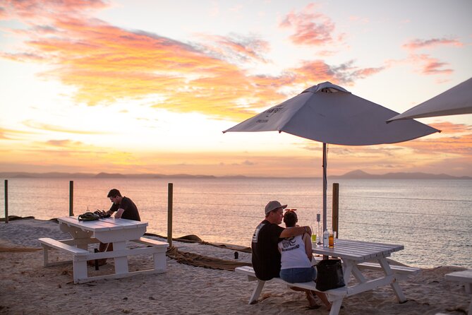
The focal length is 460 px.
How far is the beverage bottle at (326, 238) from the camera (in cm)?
487.9
